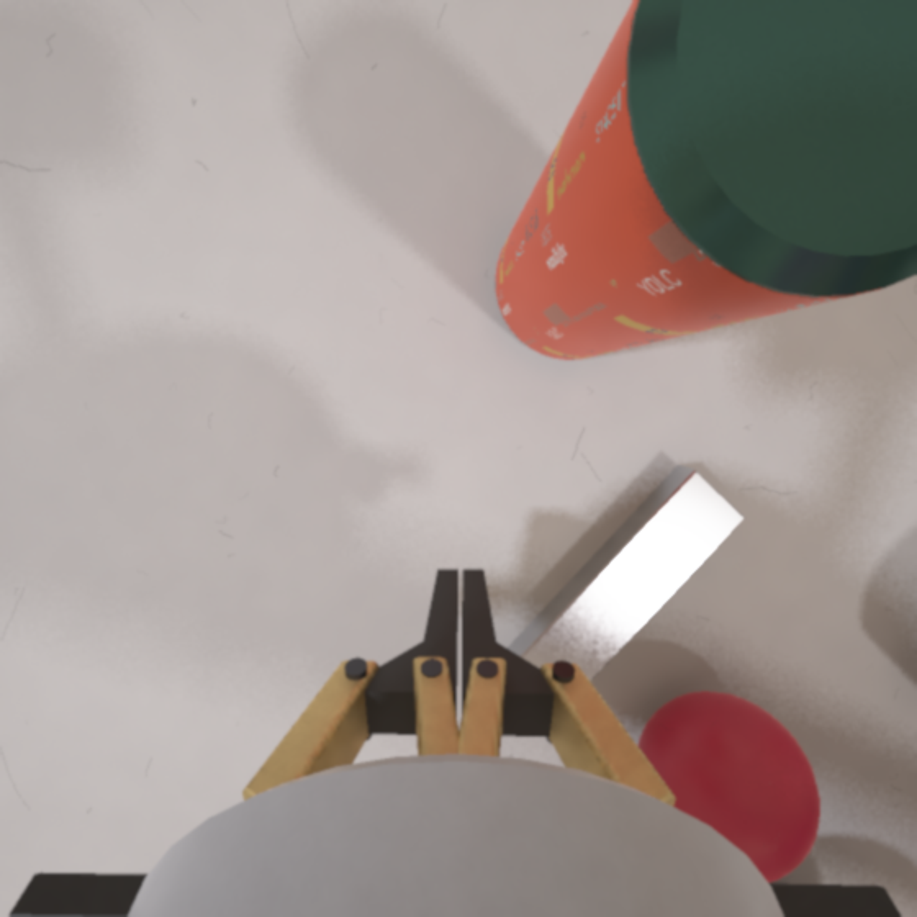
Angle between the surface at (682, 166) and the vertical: 45 deg
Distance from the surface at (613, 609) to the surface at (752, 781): 62 mm
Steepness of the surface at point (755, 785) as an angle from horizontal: 36 deg
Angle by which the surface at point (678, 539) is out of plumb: 90 deg
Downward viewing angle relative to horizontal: 83 deg
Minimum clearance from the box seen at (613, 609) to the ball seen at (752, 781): 25 mm
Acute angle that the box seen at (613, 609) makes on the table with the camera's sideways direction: 48 deg
